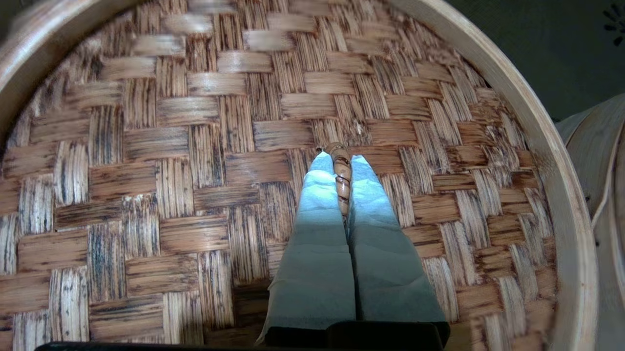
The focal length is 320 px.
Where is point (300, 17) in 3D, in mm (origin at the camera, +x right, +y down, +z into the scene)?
(-7, -79, 153)

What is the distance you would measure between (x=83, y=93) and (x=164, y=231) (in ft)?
0.213

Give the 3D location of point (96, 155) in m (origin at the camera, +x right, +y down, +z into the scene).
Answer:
(-0.081, -0.010, 0.116)

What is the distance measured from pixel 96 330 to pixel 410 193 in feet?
0.413

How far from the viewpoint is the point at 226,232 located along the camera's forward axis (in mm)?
116

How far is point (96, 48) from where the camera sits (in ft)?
0.422

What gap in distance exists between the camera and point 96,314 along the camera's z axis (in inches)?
4.10

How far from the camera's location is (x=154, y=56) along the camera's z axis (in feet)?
0.431

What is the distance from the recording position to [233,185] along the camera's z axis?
121mm

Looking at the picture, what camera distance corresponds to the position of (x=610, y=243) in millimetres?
150

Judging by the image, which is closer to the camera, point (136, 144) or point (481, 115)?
point (136, 144)

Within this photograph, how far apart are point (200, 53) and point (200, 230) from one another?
3.00 inches

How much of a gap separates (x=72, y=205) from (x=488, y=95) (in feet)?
0.651

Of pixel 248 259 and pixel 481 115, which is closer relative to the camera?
pixel 248 259

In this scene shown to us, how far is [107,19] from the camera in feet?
0.437

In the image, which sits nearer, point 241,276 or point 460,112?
point 241,276

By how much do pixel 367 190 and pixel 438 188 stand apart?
4.8cm

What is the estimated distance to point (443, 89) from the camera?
0.528 ft

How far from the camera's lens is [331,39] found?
0.152 m

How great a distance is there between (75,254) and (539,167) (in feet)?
0.698

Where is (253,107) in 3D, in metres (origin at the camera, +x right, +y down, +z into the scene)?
(-0.026, -0.031, 0.132)
